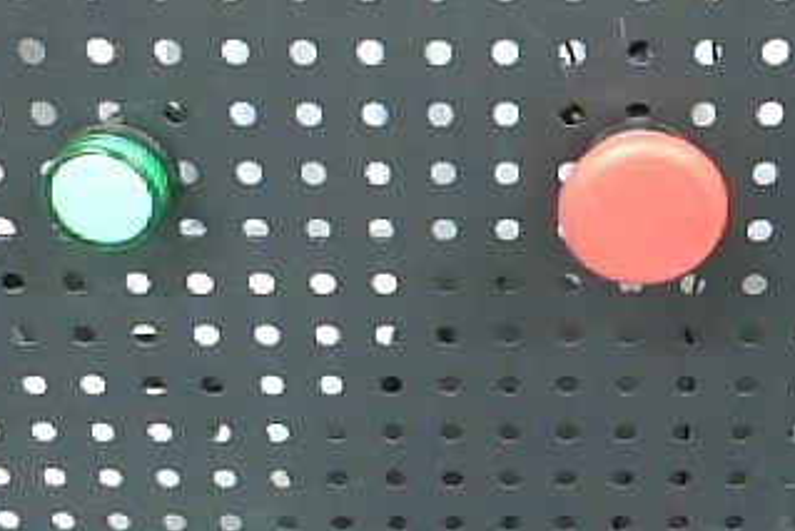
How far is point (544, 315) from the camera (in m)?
0.319
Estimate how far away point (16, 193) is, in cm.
30.6
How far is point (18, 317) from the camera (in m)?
0.322
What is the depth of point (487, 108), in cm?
29.4
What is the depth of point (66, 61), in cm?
29.0
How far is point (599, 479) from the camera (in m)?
0.342
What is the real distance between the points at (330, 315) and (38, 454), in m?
0.097
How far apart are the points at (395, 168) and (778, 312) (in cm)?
10.5
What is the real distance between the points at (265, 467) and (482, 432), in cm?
6.2
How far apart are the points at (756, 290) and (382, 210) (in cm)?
9.8
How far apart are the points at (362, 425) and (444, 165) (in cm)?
8.2
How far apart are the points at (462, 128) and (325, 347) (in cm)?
7.3
